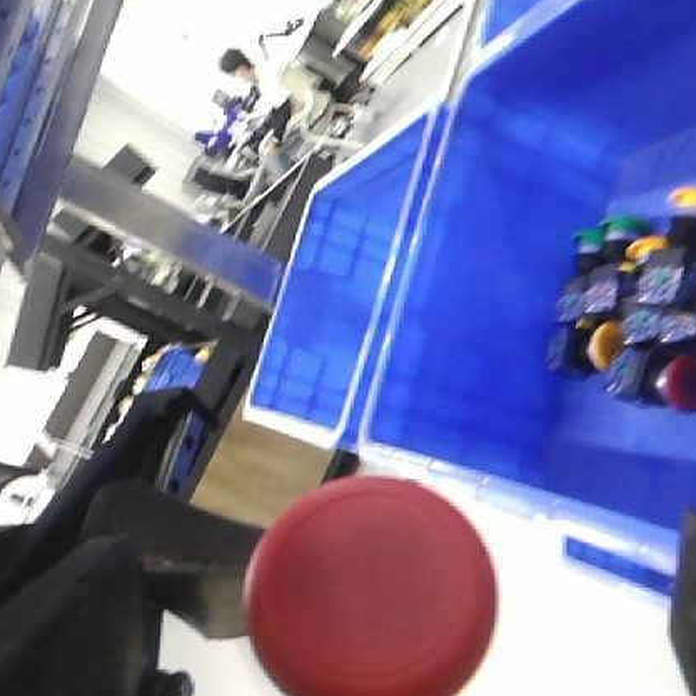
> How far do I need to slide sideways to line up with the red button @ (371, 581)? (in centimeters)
left 0.6
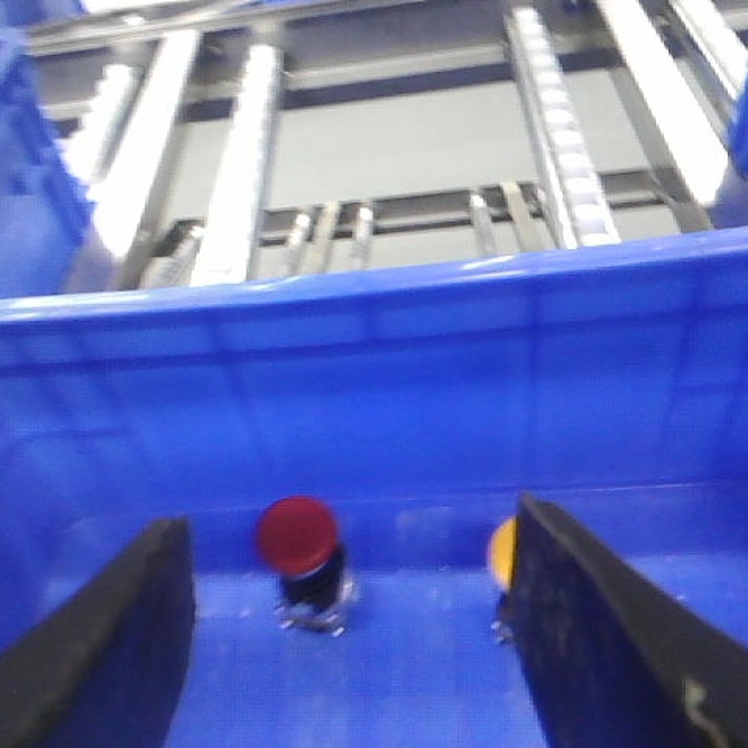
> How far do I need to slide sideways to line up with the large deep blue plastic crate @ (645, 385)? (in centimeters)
right 13.9
